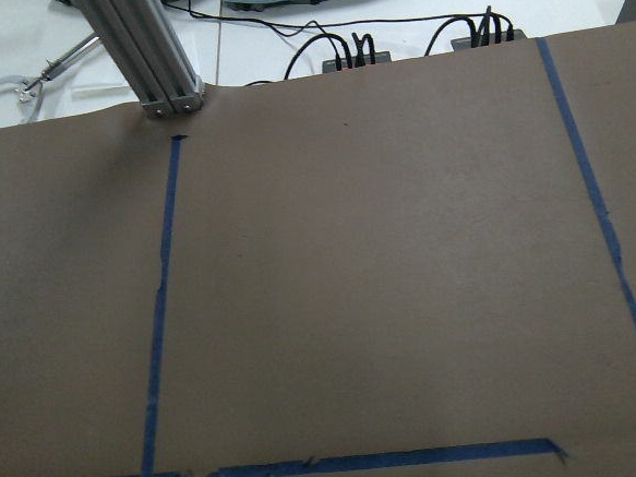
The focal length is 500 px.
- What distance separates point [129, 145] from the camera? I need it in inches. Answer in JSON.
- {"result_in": 21.8}
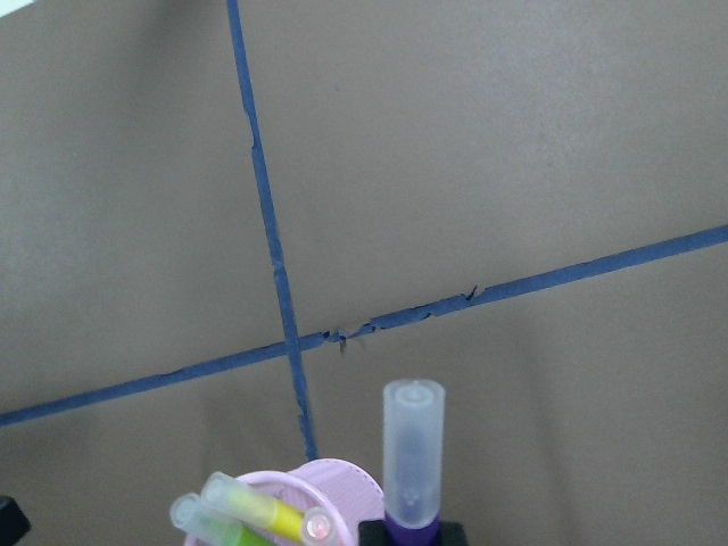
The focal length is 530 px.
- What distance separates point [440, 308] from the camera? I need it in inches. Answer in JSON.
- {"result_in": 13.8}
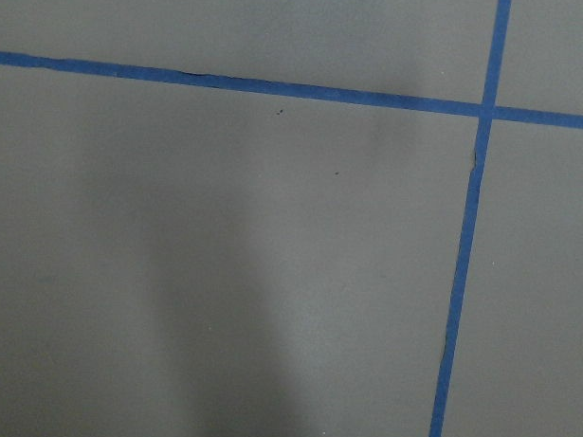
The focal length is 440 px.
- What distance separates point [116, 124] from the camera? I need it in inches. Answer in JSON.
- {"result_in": 13.4}
